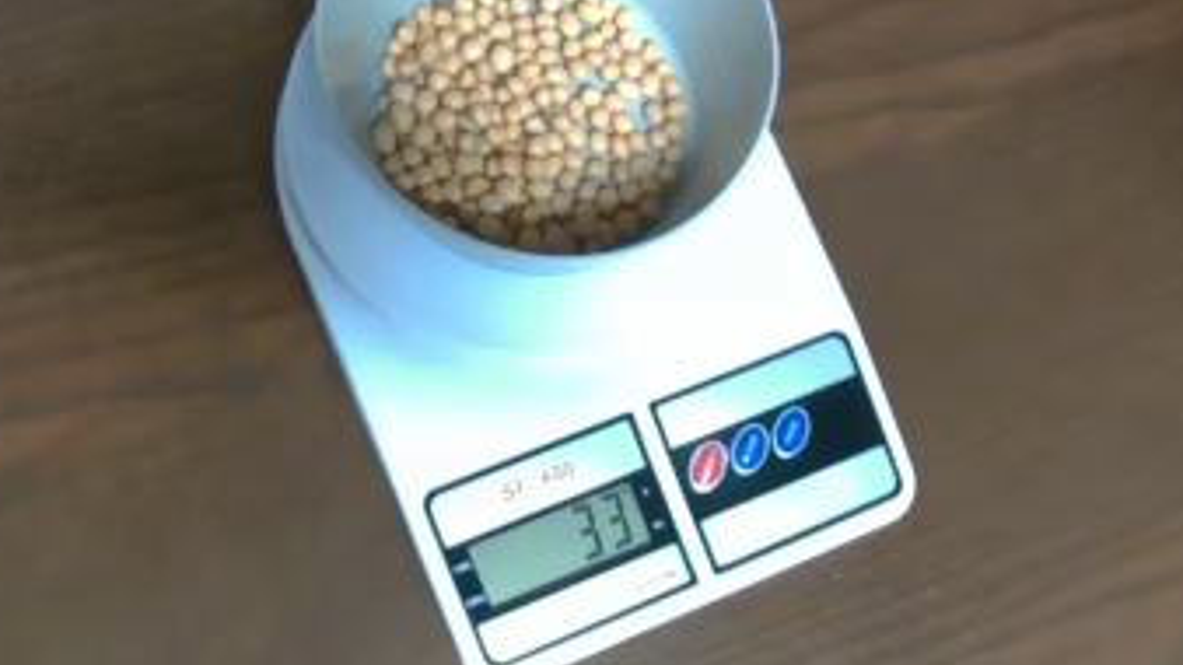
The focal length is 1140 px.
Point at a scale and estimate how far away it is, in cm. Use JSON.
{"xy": [628, 418], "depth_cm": 34.2}
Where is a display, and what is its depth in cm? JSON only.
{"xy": [589, 530], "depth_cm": 33.9}
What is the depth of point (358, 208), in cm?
30.0
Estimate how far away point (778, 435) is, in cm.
35.1
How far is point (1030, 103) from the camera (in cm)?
40.4
